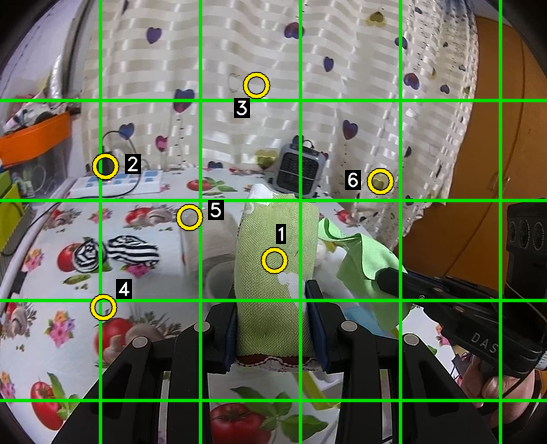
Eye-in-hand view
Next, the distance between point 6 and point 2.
approx 87.6 cm
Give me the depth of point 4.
Roughly 19.7 cm.
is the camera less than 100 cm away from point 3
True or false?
true
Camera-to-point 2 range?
About 35.9 cm.
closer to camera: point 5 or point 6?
That's point 5.
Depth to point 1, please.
About 10.3 cm from the camera.
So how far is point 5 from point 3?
They're about 41.8 cm apart.
